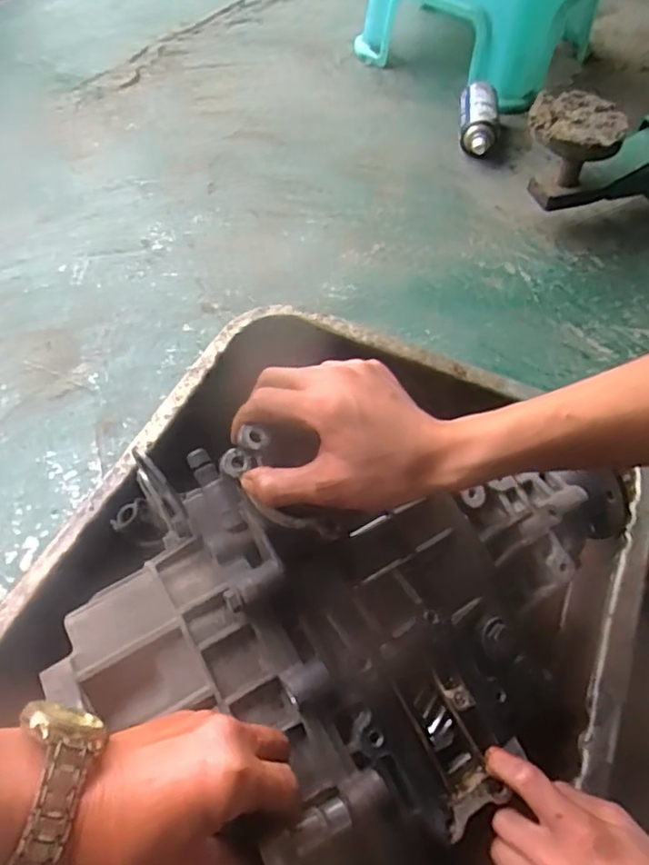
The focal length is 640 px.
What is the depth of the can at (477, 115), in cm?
104.5
